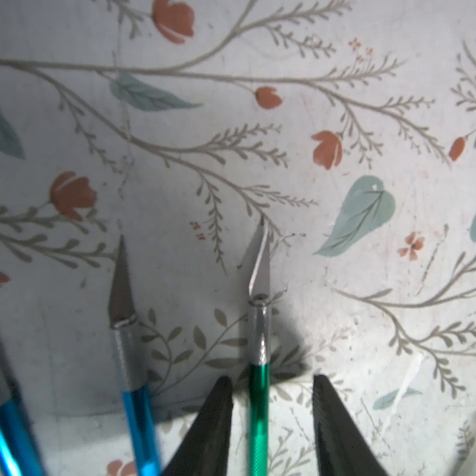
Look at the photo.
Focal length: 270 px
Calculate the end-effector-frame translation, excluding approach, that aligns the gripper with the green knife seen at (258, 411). left by 0.4 centimetres, down by 0.8 centimetres
